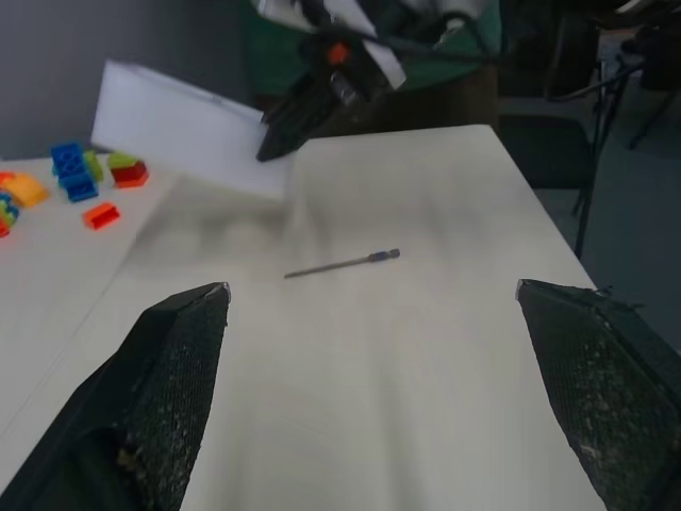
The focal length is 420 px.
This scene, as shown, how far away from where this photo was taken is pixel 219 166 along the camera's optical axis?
0.310m

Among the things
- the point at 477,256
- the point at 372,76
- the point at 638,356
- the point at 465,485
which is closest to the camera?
the point at 638,356

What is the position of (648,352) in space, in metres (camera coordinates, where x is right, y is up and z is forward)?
(0.048, -0.015, 0.065)

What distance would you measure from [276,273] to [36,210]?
34.8cm

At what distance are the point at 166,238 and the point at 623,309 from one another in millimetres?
405

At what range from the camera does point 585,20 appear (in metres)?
0.263

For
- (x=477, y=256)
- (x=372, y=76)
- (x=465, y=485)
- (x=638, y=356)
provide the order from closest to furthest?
1. (x=638, y=356)
2. (x=465, y=485)
3. (x=372, y=76)
4. (x=477, y=256)

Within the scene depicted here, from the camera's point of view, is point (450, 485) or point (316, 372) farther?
point (316, 372)

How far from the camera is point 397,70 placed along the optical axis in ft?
0.843

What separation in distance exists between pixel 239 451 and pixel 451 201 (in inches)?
11.86

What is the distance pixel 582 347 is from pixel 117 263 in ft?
1.312

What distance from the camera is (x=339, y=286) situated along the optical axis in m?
0.333

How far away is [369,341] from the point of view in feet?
0.929

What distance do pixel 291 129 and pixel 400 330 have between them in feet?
0.521

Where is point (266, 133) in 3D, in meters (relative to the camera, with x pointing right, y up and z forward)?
(-0.054, 0.091, 0.305)

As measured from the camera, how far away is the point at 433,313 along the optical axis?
0.301 m

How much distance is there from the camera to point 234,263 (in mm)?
369

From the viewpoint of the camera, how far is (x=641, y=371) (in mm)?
63

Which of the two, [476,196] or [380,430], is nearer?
[380,430]

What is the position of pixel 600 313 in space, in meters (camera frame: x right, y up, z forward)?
(0.046, -0.010, 0.074)

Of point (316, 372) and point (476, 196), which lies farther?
point (476, 196)

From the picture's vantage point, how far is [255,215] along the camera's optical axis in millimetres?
429

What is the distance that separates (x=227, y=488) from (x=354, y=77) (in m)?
0.243
